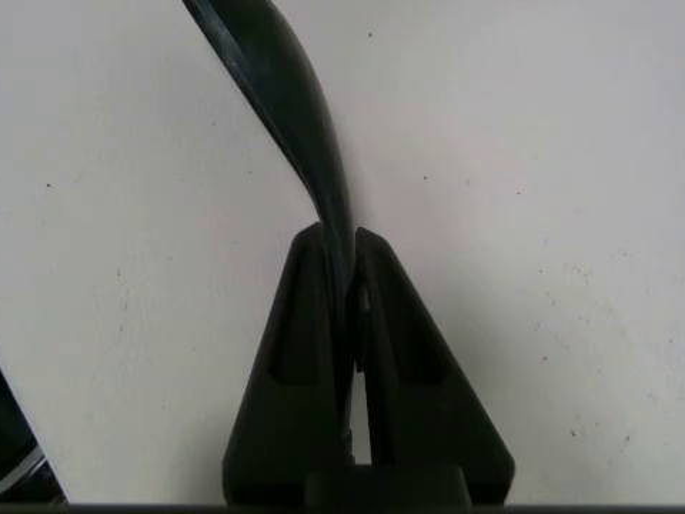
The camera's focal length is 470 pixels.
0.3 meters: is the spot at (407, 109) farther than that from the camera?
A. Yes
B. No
B
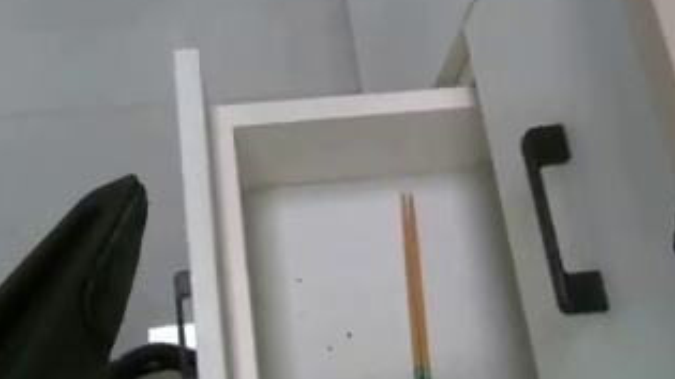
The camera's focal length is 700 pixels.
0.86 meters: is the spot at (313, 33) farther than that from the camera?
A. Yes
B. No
A
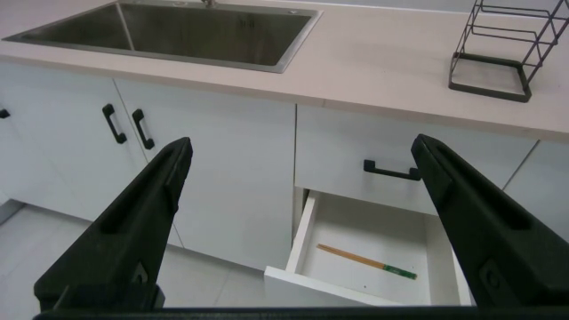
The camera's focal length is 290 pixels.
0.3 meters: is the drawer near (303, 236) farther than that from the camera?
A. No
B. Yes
B
